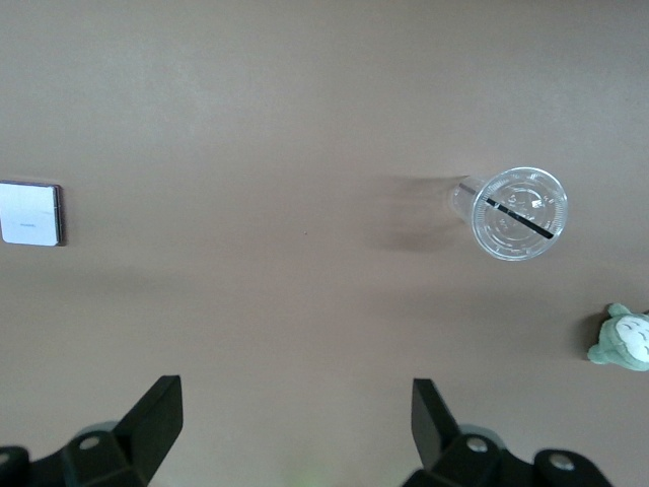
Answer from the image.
distance camera the point at [76, 112]
Answer: Roughly 519 mm.
How far into the scene is the point at [342, 52], counting from the camera?
Answer: The depth is 497 mm.
In the actual world, the point at [122, 350] is how far from the point at [384, 269]?
Answer: ~424 mm
Q: distance between the point at [363, 121] and the point at [611, 66]?
Answer: 322 mm or so.
